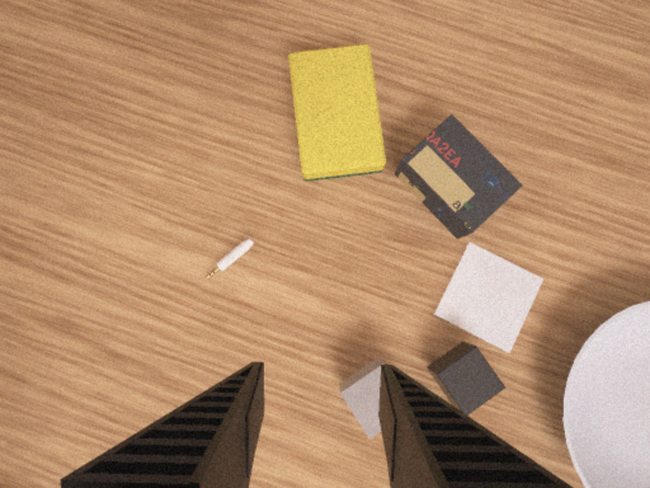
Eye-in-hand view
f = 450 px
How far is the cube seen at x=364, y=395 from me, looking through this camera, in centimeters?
approx. 31.8 cm
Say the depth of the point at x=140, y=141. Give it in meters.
approx. 0.382 m
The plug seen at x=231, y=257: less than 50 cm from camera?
yep
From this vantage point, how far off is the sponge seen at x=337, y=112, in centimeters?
approx. 35.8 cm
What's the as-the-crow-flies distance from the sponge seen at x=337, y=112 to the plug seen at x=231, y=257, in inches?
approx. 5.6 in
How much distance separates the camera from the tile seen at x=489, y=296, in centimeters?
approx. 36.0 cm
